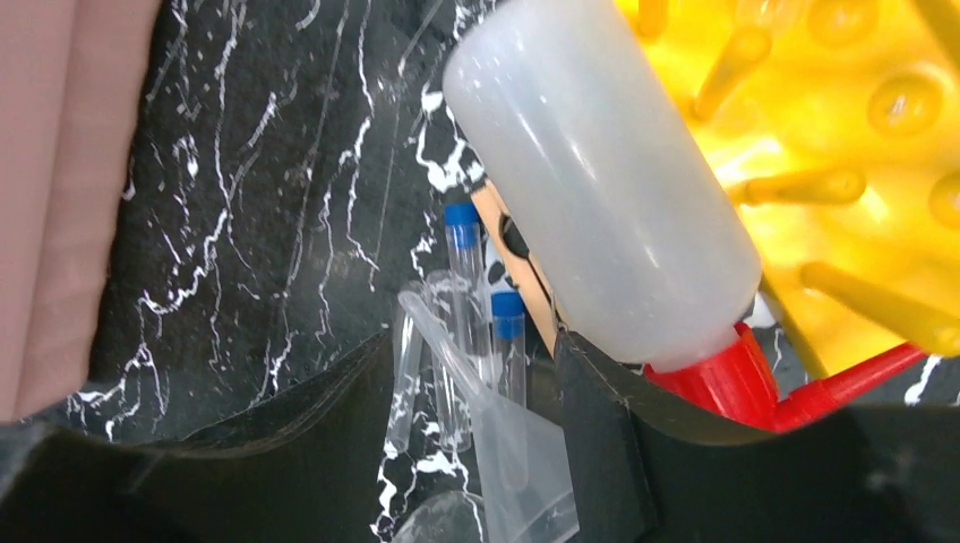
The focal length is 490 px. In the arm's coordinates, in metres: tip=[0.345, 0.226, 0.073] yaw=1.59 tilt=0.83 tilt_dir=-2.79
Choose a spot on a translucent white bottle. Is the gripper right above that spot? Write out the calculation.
Translucent white bottle: at (568, 118)
Where the gripper would land: (501, 308)
Offset right in the picture ≈ 0.034 m
Offset up in the picture ≈ 0.059 m
Picture right, in the arm's axes = (cos(yaw), sin(yaw)) = (cos(1.59), sin(1.59)) = (-0.019, 1.000)
Picture up, in the arm's axes = (-sin(yaw), cos(yaw)) = (-1.000, -0.019)
Move = offset right × picture right + offset up × picture up = 0.034 × (-0.019, 1.000) + 0.059 × (-1.000, -0.019) = (-0.060, 0.033) m
New position = tip + move = (0.345, 0.226) + (-0.060, 0.033) = (0.285, 0.259) m
Distance to move = √((-0.060)² + 0.033²) = 0.068 m
Lined up (within 0.02 m)? 0.068 ≥ 0.02, so no
